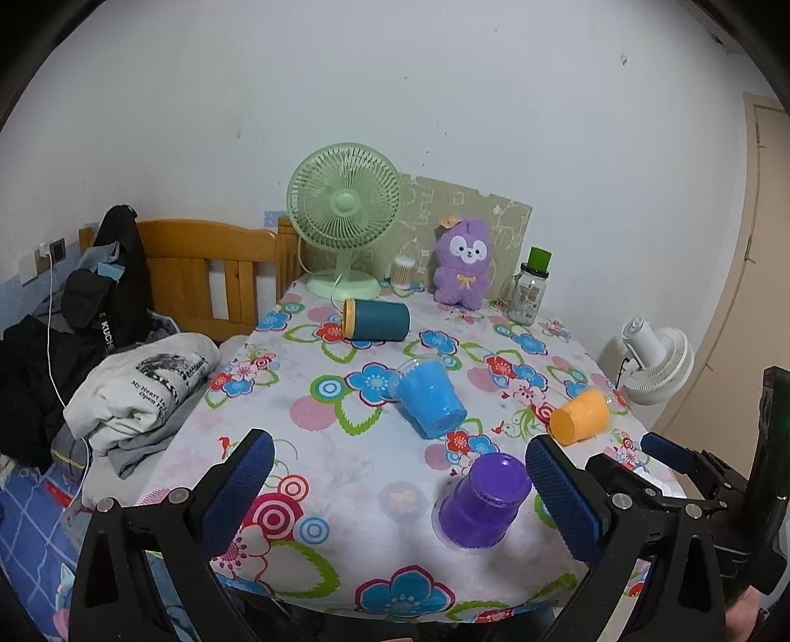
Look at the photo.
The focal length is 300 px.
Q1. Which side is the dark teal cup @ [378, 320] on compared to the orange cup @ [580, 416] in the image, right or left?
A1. left

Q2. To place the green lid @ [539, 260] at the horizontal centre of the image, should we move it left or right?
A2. left

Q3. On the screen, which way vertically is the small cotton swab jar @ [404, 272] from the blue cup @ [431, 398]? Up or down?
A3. up

